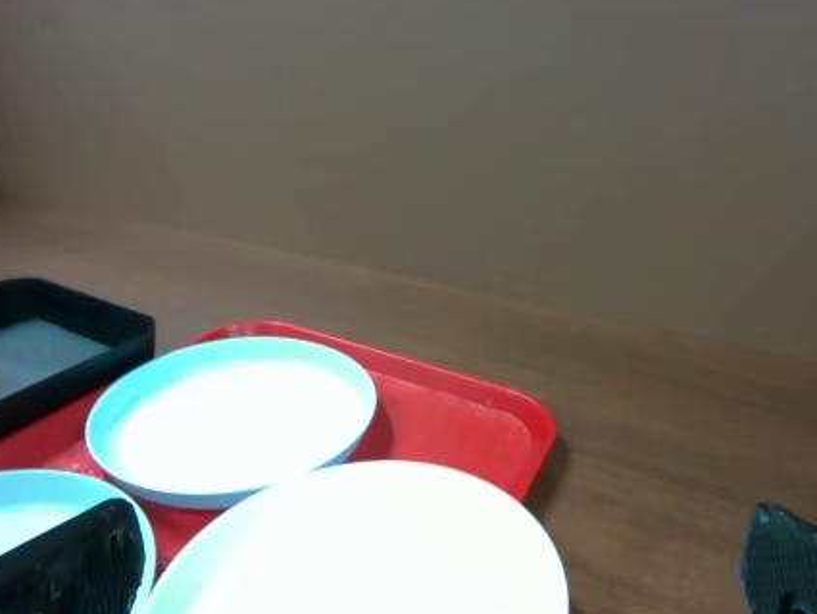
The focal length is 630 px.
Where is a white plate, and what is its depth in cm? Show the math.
Pixel: (381, 555)
Opposite edges: (179, 555), (556, 555)
Apparent span = 556 - 179 = 377 px
Real span ~ 18.0 cm
Depth = focal length * real span / apparent span = 630 * 18.0 / 377 = 30.1 cm
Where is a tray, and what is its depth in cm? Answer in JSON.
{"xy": [56, 341], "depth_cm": 51.4}
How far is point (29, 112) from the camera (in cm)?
86.2
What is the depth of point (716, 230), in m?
0.549
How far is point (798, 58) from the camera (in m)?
0.479
